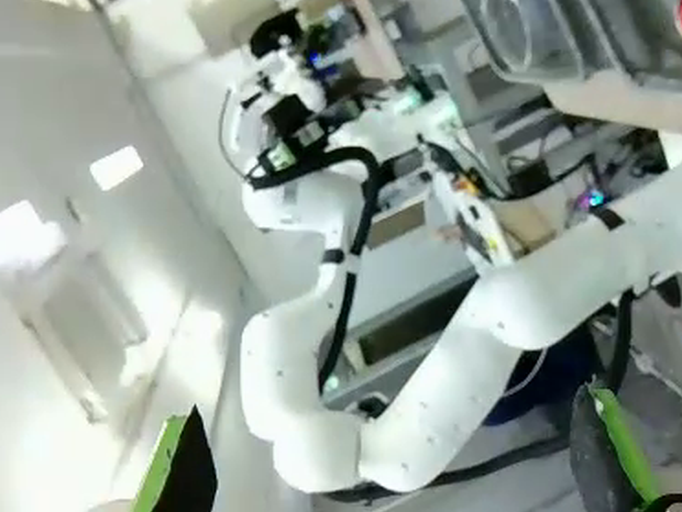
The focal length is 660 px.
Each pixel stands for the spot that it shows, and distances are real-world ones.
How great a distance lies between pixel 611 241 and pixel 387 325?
16.384 ft

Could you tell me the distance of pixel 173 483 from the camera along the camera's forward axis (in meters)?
0.118

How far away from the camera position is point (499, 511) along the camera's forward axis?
3.687 meters

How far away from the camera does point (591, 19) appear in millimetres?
510

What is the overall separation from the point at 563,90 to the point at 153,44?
540.0 cm

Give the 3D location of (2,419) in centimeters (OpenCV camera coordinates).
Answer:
(-120.6, 58.2, 213.3)

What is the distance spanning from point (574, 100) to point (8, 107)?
3318mm

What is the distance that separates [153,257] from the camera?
421.4 cm

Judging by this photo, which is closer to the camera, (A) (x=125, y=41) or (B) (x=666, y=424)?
(B) (x=666, y=424)

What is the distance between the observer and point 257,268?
5.976 m

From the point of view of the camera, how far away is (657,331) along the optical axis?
3.793m

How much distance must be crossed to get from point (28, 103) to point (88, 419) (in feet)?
6.574

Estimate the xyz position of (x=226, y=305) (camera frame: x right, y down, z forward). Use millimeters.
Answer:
(-886, 383, 5122)

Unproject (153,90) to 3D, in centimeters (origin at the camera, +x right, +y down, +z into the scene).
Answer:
(-169.3, -146.8, 573.2)

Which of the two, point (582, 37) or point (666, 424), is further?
point (666, 424)

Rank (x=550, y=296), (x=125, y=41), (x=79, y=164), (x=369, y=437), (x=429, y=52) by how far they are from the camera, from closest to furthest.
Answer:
(x=550, y=296), (x=369, y=437), (x=429, y=52), (x=79, y=164), (x=125, y=41)

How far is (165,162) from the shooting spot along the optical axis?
18.072 ft

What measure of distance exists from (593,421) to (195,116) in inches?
234.58

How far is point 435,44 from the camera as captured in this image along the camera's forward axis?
7.149 feet

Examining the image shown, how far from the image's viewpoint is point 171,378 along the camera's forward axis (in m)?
3.527

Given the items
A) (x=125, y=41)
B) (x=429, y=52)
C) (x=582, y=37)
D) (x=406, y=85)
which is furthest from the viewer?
(x=125, y=41)

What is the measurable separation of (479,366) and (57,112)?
3.808 metres
